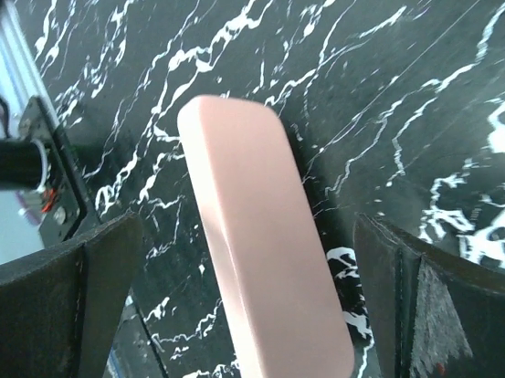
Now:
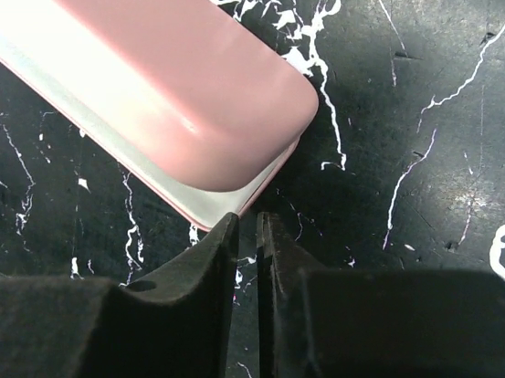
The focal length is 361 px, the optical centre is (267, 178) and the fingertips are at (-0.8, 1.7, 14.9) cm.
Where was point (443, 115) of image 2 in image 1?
out of view
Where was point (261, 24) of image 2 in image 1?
[353, 289]
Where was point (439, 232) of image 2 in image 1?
out of view
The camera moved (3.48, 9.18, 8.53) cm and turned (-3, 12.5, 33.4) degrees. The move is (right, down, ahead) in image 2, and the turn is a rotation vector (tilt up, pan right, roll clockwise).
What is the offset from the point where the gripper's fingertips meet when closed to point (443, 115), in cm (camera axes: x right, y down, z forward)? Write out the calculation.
In image 1: out of view, so can't triangulate
Depth ≈ 13.1 cm
Right of the camera = (x - centre x) * depth / focal length = (443 - 267) * 13.1 / 361 = 6.4 cm
Down from the camera = (y - centre y) * depth / focal length = (115 - 178) * 13.1 / 361 = -2.3 cm
Offset = (right, down, depth) - fingertips = (6.4, -2.3, 13.1) - (-0.8, 1.7, 14.9) = (7.2, -4.0, -1.8) cm
Is that point where the fingertips would close? no
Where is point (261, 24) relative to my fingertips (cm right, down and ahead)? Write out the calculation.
In image 1: (353, 289)
Lens distortion: small
With the camera's turn undone = (353, 289) rotated by (3, -12.5, -33.4) degrees = (315, 225)
Disparity in y = 225 - 24 = 201 px
Pixels from centre = 225 - 178 = 47 px
Depth = (focal length * move down - pixels from centre * move ahead) / disparity = (361 * 9.18 - 47 * 8.53) / 201 = (3313.98 - 400.91) / 201 = 2913.07 / 201 = 14.5 cm
Right of the camera = (x - centre x) * depth / focal length = (261 - 267) * 14.5 / 361 = -0.2 cm
Down from the camera = (y - centre y) * depth / focal length = (24 - 178) * 14.5 / 361 = -6.2 cm
Offset = (right, down, depth) - fingertips = (-0.2, -6.2, 14.5) - (-0.8, 1.7, 14.9) = (0.6, -7.9, -0.4) cm
Is that point where the fingertips would close? no
